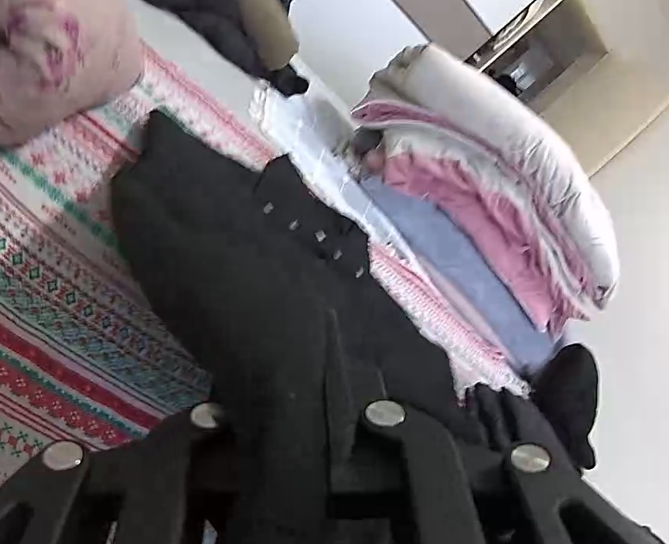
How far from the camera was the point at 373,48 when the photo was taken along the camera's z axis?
7.268 feet

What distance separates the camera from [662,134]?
224.6 centimetres

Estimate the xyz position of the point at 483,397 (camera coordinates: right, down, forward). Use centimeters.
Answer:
(26.3, 22.5, 79.2)

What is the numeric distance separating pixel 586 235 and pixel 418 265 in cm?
45.0

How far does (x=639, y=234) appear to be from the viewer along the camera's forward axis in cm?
210.4

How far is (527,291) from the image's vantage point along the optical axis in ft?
3.779

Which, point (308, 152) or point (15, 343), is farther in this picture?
point (308, 152)

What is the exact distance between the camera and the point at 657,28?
8.105 feet

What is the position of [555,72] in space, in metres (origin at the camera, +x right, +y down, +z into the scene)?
(1.757, -1.475, 3.177)

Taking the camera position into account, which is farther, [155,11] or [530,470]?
[155,11]

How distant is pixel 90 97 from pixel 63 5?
0.398ft

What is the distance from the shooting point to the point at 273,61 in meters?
1.010

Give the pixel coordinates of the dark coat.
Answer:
(252, 272)

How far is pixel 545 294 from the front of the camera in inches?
45.74

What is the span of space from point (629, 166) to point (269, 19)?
2339 mm

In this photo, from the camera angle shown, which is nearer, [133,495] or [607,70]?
[133,495]

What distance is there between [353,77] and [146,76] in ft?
6.048

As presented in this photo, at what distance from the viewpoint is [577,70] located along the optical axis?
3.055 m
